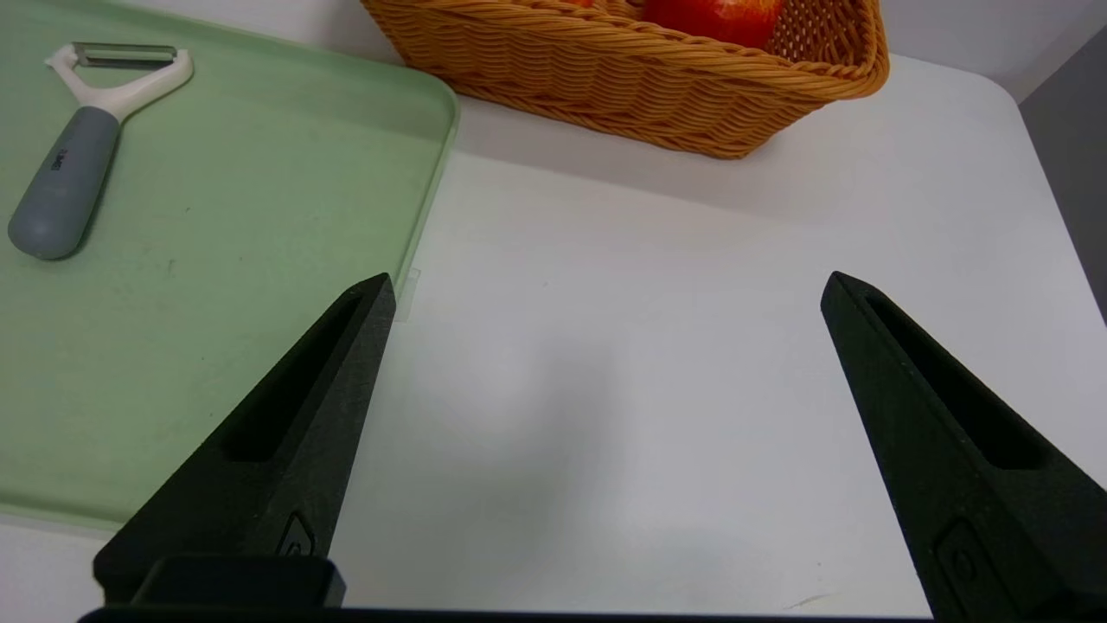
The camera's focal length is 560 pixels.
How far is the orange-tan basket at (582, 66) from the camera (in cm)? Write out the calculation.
Actual size ≈ 23.7 cm
Edge pixels: (443, 79), (886, 79)
Apparent size = 886 − 443 = 443 px
Depth = focal length × actual size ÷ apparent size = 560 × 23.7 ÷ 443 = 30.0 cm
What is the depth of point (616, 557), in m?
0.227
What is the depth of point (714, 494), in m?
0.246
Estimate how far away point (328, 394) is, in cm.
8.4
